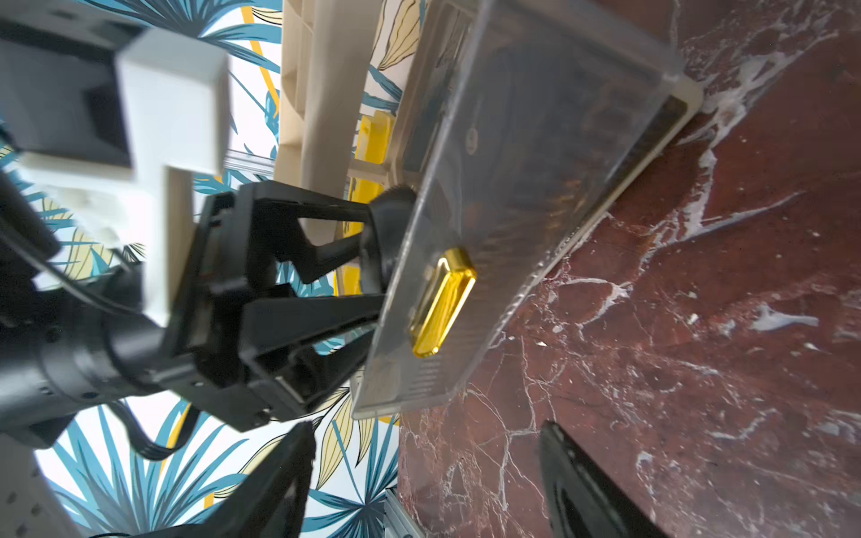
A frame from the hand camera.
move to the gold handle in tool frame (cm; count left and up and forward as positive) = [-1, +3, +3]
